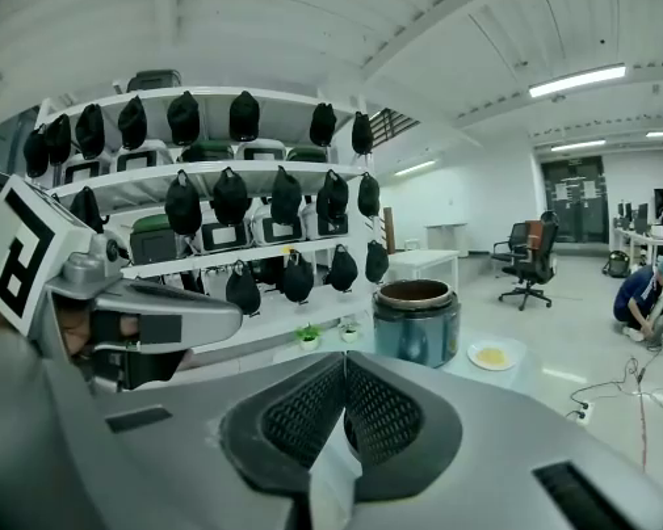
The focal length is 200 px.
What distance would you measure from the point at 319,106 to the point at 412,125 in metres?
3.55

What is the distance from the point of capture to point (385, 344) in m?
0.53

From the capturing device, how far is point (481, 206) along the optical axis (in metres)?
3.50

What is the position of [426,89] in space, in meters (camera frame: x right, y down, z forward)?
(1.263, -2.394, 1.964)

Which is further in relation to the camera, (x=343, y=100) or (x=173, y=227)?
(x=343, y=100)

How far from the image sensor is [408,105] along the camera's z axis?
208.6cm

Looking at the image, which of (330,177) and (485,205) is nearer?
(330,177)

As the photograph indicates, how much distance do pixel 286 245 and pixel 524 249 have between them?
3.73 metres

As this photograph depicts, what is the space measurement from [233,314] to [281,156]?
1.21 meters

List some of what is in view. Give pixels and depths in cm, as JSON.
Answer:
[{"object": "open pot", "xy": [415, 312], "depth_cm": 45.4}]

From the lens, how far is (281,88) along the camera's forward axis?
157.5 cm

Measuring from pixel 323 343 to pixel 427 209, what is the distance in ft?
16.21

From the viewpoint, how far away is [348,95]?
5.359 ft

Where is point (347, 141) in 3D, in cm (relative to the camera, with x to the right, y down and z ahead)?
(12.9, -109.7, 156.4)

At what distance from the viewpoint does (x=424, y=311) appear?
45.1cm

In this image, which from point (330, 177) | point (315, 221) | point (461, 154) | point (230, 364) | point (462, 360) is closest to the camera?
point (462, 360)

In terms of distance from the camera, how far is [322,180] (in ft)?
4.00

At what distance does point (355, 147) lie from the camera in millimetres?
1125
